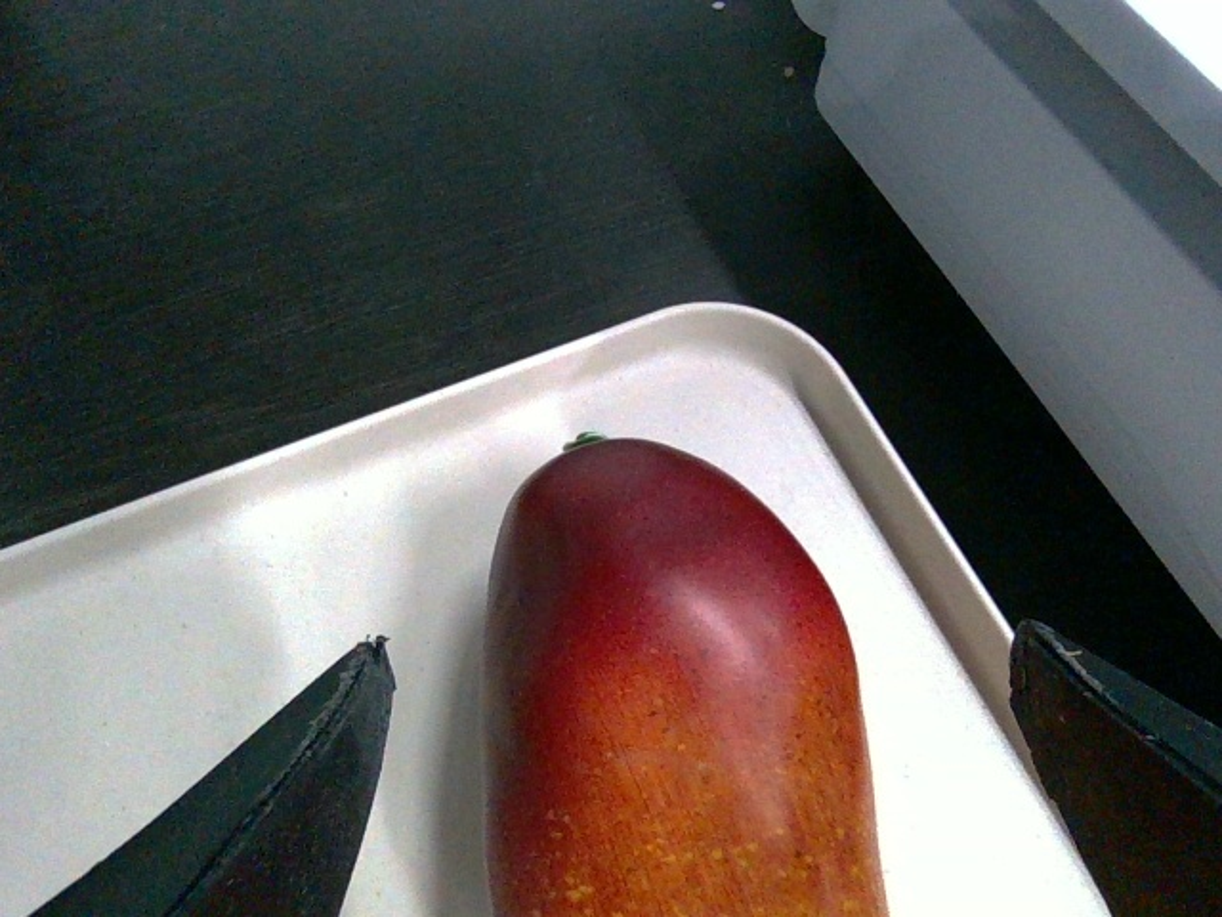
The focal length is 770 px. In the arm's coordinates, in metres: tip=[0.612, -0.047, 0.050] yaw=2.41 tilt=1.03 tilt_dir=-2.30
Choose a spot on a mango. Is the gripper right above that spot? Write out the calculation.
Mango: at (669, 688)
Going straight down, the gripper lands at: (694, 662)
Gap right in the picture ≈ -0.004 m
Gap up in the picture ≈ -0.003 m
Picture right, in the arm's axes = (cos(yaw), sin(yaw)) = (cos(2.41), sin(2.41)) = (-0.744, 0.668)
Picture up, in the arm's axes = (-sin(yaw), cos(yaw)) = (-0.668, -0.744)
Move = gap right × picture right + gap up × picture up = -0.004 × (-0.744, 0.668) + (-0.003) × (-0.668, -0.744) = (0.005, 0.000) m
New position = tip + move = (0.612, -0.047) + (0.005, 0.000) = (0.617, -0.047) m
Length of the move = √(0.005² + 0.000²) = 0.005 m
Lined up (within 0.02 m)? 0.005 < 0.02, so yes
